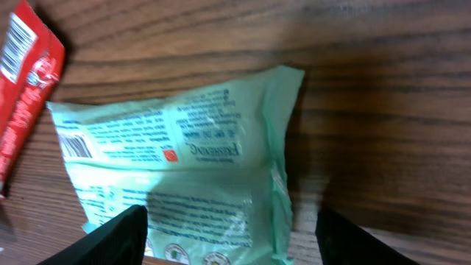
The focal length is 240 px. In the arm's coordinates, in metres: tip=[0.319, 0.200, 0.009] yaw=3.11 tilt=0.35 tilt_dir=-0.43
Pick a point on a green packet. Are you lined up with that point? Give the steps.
Green packet: pixel (179, 154)
Where the gripper would land: (232, 219)
Error right in the picture ≈ -0.021 m
Error up in the picture ≈ 0.026 m
Picture right, in the arm's axes = (cos(yaw), sin(yaw)) = (cos(3.11), sin(3.11)) = (-1.000, 0.032)
Picture up, in the arm's axes = (-sin(yaw), cos(yaw)) = (-0.032, -1.000)
Move = error right × picture right + error up × picture up = -0.021 × (-1.000, 0.032) + 0.026 × (-0.032, -1.000) = (0.020, -0.027) m
Goal = tip + move = (0.319, 0.200) + (0.020, -0.027) = (0.339, 0.173) m
Length of the move = √(0.020² + (-0.027)²) = 0.034 m
Lined up (within 0.02 m)? 0.034 ≥ 0.02, so no
